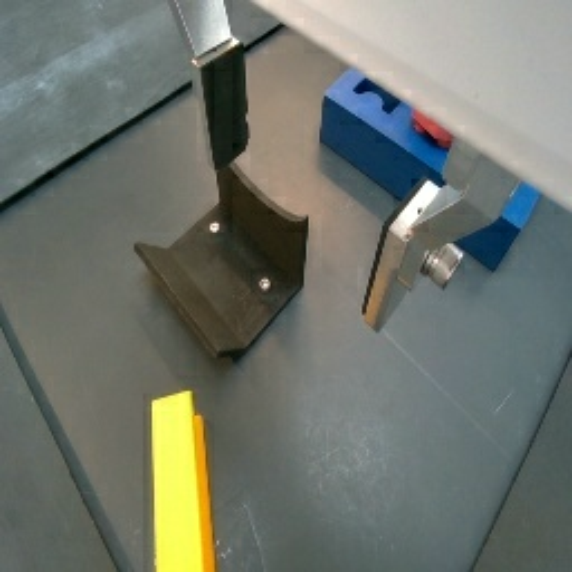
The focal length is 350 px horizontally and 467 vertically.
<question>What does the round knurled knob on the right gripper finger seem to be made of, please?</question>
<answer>Shiny metal</answer>
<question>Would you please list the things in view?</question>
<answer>Two gripper fingers, a black bracket-like part, a yellow piece, a blue block and something red.</answer>
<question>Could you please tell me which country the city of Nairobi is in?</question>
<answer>Kenya</answer>
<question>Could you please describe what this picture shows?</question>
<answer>A robot gripper's two fingers are seen over a dark grey surface holding a black bracket-like part with two screws, a yellow piece and a blue block with cutouts.</answer>
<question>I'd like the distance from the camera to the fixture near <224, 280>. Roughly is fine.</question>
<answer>34 centimeters from the camera.</answer>
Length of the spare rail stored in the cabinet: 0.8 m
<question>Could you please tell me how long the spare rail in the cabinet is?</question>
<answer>0.8 m</answer>
